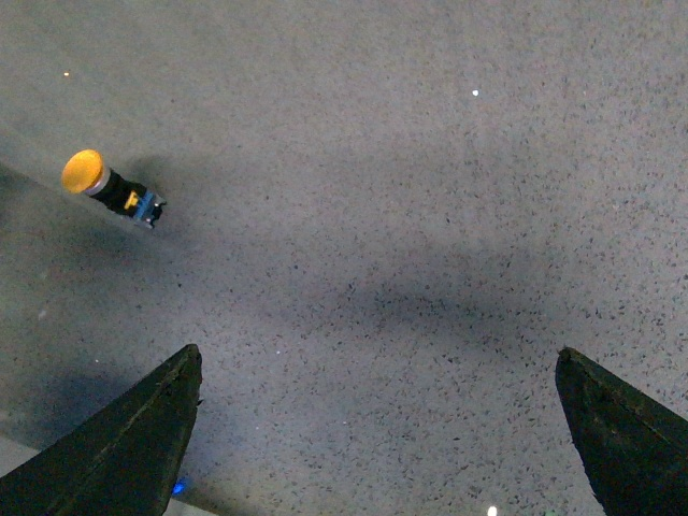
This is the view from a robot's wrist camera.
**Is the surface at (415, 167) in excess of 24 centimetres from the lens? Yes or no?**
Yes.

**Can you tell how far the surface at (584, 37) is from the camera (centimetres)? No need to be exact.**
Roughly 32 centimetres from the viewpoint.

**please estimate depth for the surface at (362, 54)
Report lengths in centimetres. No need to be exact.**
Around 40 centimetres.

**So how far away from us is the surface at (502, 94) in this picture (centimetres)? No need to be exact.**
I'd say 33 centimetres.

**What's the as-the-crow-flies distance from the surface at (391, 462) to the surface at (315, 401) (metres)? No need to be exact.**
Looks like 0.06 metres.

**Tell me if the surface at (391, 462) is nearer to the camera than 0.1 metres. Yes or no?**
No.

